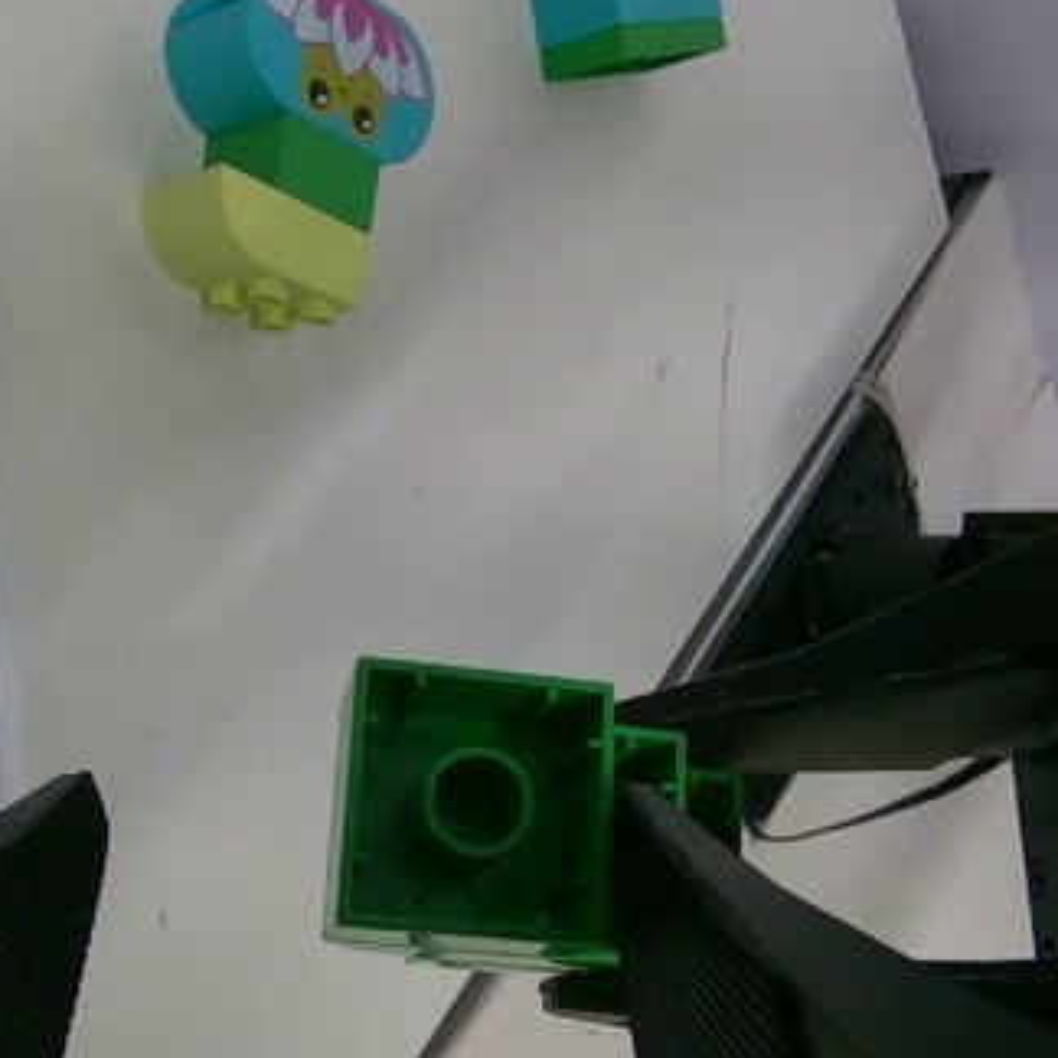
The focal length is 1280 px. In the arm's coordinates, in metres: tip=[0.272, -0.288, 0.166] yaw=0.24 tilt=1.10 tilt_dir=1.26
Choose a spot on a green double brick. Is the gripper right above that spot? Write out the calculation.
Green double brick: pixel (475, 814)
Spot straight below the gripper: (350, 803)
Offset right in the picture ≈ 0.013 m
Offset up in the picture ≈ -0.001 m
Picture right, in the arm's axes = (cos(yaw), sin(yaw)) = (cos(0.24), sin(0.24)) = (0.971, 0.238)
Picture up, in the arm's axes = (-sin(yaw), cos(yaw)) = (-0.238, 0.971)
Move = offset right · picture right + offset up · picture up = 0.013 · (0.971, 0.238) + (-0.001) · (-0.238, 0.971) = (0.013, 0.002) m
New position = tip + move = (0.272, -0.288) + (0.013, 0.002) = (0.285, -0.286) m
Length of the move = √(0.013² + 0.002²) = 0.013 m
Lined up (within 0.02 m)? 0.013 < 0.02, so yes
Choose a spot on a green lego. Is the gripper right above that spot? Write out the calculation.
Green lego: pixel (285, 151)
Spot straight below the gripper: (350, 803)
Offset right in the picture ≈ 0.093 m, ignoring height (the point only appears left of the landing spot because of the viewpoint)
Offset up in the picture ≈ 0.132 m
Picture right, in the arm's axes = (cos(yaw), sin(yaw)) = (cos(0.24), sin(0.24)) = (0.971, 0.238)
Picture up, in the arm's axes = (-sin(yaw), cos(yaw)) = (-0.238, 0.971)
Move = offset right · picture right + offset up · picture up = 0.093 · (0.971, 0.238) + 0.132 · (-0.238, 0.971) = (0.059, 0.150) m
New position = tip + move = (0.272, -0.288) + (0.059, 0.150) = (0.331, -0.138) m
Length of the move = √(0.059² + 0.150²) = 0.161 m
Lined up (within 0.02 m)? 0.161 ≥ 0.02, so no
